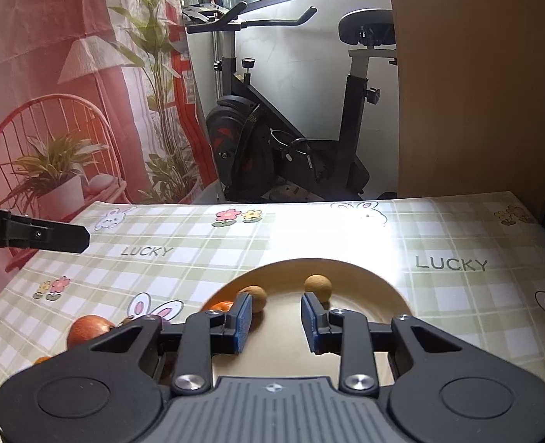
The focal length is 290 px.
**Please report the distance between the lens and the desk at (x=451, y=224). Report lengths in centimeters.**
34 cm

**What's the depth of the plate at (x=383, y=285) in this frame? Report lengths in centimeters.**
25 cm

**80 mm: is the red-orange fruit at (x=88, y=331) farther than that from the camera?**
yes

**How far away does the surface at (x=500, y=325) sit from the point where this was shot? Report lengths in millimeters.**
198 mm

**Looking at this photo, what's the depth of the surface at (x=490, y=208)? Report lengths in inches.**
14 in

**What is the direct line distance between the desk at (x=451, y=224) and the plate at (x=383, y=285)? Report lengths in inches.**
7 in

